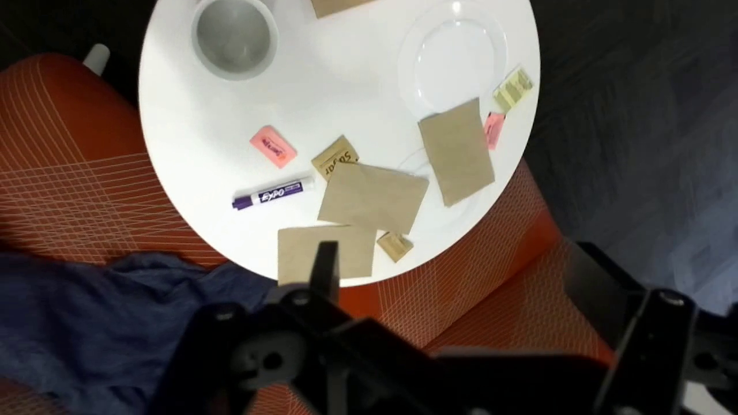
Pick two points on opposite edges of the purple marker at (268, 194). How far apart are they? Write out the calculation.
Actual span ~ 12.4 cm
Edge pixels: (232, 205), (313, 181)
Span in pixels = sqrt((313 - 232)**2 + (205 - 181)**2) = 84 px
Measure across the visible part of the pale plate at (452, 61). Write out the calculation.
Actual span ~ 17.4 cm
Edge pixels: (398, 74), (504, 34)
Span in pixels = sqrt((504 - 398)**2 + (74 - 34)**2) = 113 px
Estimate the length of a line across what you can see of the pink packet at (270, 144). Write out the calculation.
Actual span ~ 6.0 cm
Edge pixels: (258, 131), (288, 162)
Span in pixels = sqrt((288 - 258)**2 + (162 - 131)**2) = 43 px
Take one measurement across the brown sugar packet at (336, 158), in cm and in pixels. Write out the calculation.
Actual span ~ 6.3 cm
Edge pixels: (320, 172), (352, 146)
Span in pixels = sqrt((352 - 320)**2 + (172 - 146)**2) = 41 px
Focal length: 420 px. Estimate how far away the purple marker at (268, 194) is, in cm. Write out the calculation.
Distance = focal length * actual span / span in pixels = 420 * 12.4 / 84 = 62.0 cm
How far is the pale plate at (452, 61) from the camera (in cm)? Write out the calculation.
Distance = focal length * actual span / span in pixels = 420 * 17.4 / 113 = 64.7 cm
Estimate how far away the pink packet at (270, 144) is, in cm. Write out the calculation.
Distance = focal length * actual span / span in pixels = 420 * 6.0 / 43 = 58.6 cm
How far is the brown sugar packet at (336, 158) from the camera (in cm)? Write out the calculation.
Distance = focal length * actual span / span in pixels = 420 * 6.3 / 41 = 64.5 cm
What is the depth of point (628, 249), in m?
1.964
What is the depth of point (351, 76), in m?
0.595
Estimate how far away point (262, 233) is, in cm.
66.5
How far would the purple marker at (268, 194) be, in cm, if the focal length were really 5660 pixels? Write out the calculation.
Distance = focal length * actual span / span in pixels = 5660 * 12.4 / 84 = 835.5 cm
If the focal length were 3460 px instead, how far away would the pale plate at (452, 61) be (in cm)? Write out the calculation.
Distance = focal length * actual span / span in pixels = 3460 * 17.4 / 113 = 532.8 cm
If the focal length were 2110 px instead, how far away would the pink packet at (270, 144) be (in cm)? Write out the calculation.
Distance = focal length * actual span / span in pixels = 2110 * 6.0 / 43 = 294.4 cm
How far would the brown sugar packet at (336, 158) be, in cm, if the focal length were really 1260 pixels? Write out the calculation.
Distance = focal length * actual span / span in pixels = 1260 * 6.3 / 41 = 193.6 cm
